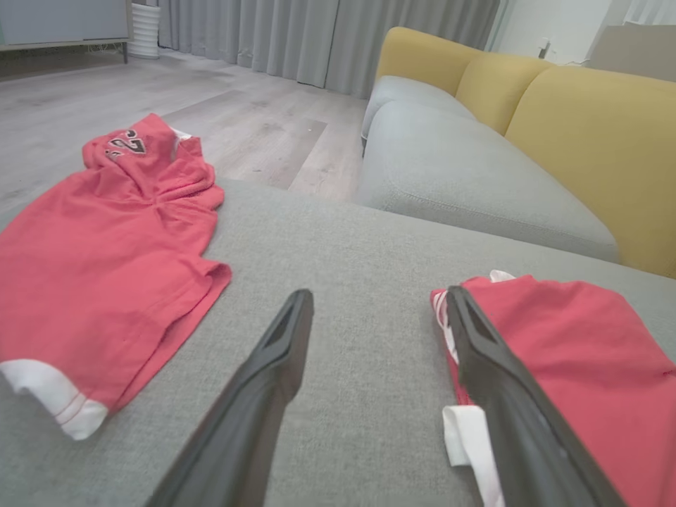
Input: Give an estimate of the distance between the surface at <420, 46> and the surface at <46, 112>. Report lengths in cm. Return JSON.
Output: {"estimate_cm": 226.4}
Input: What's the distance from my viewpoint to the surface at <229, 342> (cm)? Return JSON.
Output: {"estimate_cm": 23.5}
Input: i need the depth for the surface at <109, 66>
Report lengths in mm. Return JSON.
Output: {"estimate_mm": 2419}
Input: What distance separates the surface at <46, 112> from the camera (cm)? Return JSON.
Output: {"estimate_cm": 154.6}
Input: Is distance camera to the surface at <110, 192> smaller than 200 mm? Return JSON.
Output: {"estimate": false}
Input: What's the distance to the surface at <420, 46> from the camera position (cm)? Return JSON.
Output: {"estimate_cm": 252.1}
